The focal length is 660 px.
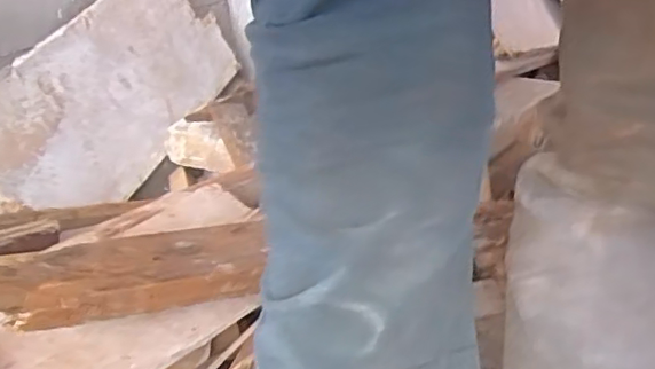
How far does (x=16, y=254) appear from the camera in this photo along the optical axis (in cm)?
73.0

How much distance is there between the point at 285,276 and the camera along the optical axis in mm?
249

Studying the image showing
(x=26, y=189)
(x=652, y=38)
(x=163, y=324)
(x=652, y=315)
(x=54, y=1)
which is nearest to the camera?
(x=652, y=38)

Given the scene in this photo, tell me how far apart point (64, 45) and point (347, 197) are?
3.068ft

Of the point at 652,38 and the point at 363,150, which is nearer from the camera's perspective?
the point at 363,150

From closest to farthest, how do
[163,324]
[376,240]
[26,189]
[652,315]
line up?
[376,240] < [652,315] < [163,324] < [26,189]

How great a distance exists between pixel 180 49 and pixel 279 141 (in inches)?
43.32

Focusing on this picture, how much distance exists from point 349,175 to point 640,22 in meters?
0.21

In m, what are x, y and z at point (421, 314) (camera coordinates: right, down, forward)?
(0.034, 0.047, 0.255)

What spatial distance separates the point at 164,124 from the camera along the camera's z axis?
1235 mm

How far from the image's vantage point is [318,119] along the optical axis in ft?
0.80

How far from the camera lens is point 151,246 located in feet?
1.92

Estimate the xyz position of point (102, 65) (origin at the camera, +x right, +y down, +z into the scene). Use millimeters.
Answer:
(-390, -205, 1101)

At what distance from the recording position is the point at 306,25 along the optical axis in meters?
0.25

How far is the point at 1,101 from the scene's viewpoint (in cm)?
93.5

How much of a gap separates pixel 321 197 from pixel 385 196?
0.075ft

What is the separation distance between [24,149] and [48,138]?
51 mm

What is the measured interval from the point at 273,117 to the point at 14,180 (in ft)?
2.67

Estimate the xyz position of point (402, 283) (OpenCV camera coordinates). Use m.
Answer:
(0.026, 0.035, 0.245)

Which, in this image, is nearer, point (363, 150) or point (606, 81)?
point (363, 150)

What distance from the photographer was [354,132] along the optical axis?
243 mm

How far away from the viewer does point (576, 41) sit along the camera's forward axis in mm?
377

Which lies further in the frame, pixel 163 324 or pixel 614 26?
pixel 163 324
